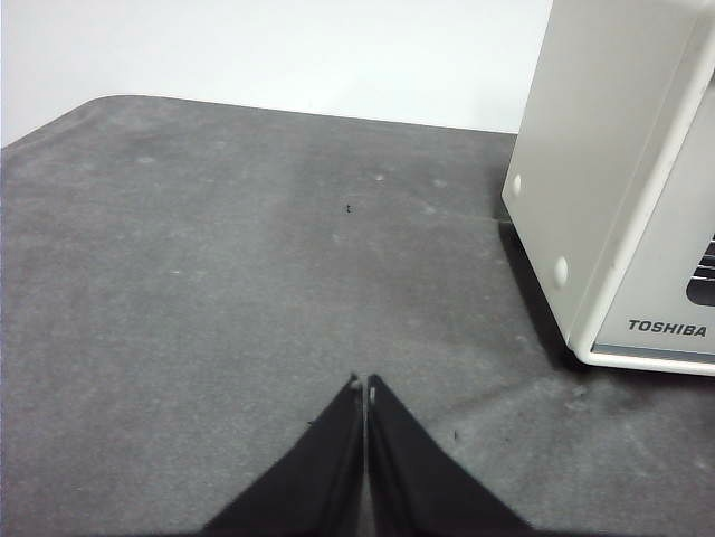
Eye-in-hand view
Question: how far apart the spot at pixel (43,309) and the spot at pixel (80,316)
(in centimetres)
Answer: About 2.5 cm

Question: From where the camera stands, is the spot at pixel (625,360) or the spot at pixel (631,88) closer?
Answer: The spot at pixel (631,88)

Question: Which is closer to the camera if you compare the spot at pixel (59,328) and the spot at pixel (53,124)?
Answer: The spot at pixel (59,328)

